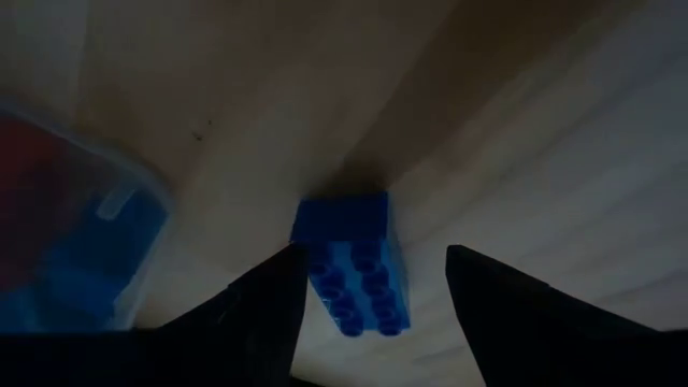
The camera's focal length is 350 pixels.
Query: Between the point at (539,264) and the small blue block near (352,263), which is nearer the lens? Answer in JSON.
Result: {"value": "small blue block near (352,263)"}
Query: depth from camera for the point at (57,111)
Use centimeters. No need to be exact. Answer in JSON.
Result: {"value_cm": 11}
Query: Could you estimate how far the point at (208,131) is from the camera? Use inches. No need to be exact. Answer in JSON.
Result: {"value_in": 4}
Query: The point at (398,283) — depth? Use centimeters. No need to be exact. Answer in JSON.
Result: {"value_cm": 12}
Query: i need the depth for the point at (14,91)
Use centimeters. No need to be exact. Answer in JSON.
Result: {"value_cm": 10}
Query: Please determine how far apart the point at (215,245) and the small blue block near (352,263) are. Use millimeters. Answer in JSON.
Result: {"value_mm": 67}
